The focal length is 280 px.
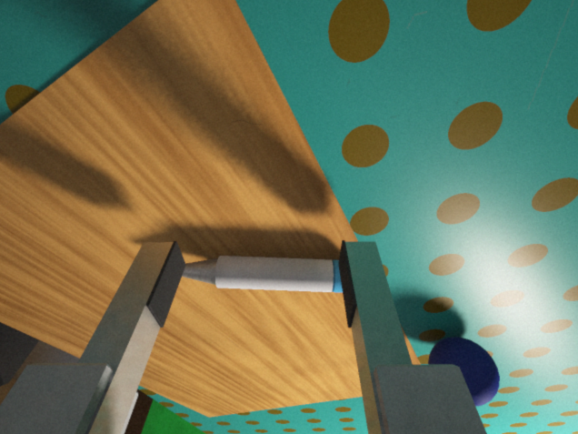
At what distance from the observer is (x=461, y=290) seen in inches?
6.39

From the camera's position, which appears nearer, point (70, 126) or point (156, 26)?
point (156, 26)

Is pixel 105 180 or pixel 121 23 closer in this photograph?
pixel 121 23

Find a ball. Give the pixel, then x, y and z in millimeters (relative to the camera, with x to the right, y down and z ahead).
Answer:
(470,365), at (109, 89, 169)

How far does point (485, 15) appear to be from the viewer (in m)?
0.08

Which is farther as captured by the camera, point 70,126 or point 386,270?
point 386,270

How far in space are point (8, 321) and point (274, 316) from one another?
7.50 inches

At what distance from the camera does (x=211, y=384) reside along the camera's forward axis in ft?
0.88

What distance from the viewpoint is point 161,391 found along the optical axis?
11.22 inches

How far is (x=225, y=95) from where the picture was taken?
0.314ft

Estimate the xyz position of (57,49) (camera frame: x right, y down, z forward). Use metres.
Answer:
(-0.073, -0.052, 0.089)

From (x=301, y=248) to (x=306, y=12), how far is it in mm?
97

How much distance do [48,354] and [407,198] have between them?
2780 millimetres

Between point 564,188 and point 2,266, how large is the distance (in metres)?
0.28

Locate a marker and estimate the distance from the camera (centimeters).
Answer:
(267, 273), 13.6 centimeters

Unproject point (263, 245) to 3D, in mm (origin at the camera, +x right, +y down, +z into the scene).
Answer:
(-13, 14, 142)

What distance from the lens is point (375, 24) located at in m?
0.08

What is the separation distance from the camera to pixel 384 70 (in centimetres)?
9.0

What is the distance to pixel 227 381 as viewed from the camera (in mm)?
262
